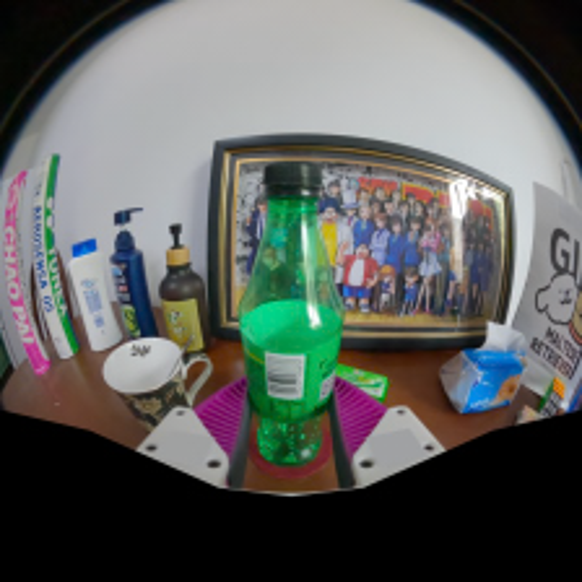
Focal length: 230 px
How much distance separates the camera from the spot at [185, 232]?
43.9 cm.
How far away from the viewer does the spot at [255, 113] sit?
34.4 cm.
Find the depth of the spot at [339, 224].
34.4 cm.
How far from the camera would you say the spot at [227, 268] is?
37.0 cm.
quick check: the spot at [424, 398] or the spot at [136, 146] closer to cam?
The spot at [424, 398].
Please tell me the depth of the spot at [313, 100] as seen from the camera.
32.5 cm.
